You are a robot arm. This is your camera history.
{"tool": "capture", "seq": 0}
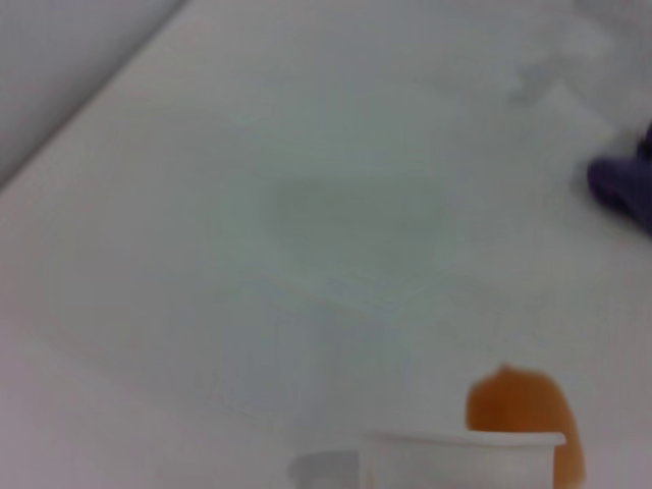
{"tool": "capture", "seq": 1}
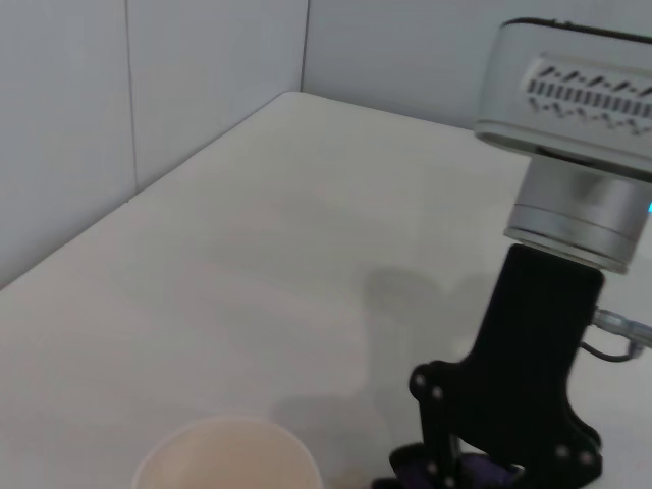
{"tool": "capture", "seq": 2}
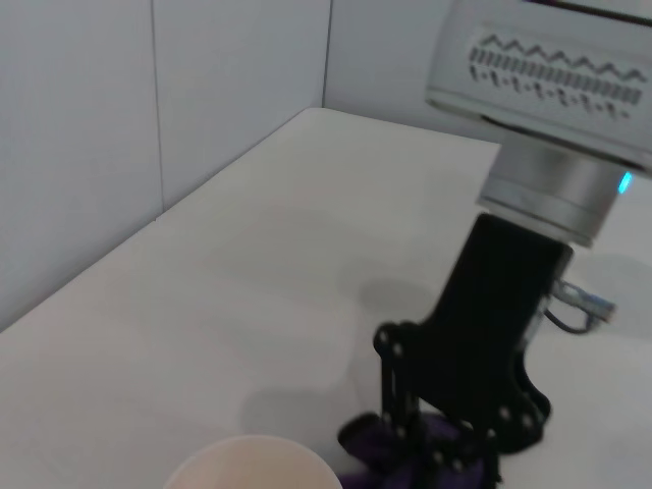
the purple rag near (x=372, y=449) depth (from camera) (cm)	33
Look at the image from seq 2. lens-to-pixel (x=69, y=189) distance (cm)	47
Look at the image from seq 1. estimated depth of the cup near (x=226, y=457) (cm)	29
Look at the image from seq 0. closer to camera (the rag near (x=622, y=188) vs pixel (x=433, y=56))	rag near (x=622, y=188)
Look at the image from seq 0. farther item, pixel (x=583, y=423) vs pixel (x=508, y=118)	pixel (x=508, y=118)
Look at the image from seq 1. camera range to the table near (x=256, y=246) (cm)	54
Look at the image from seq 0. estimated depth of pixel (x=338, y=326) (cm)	31
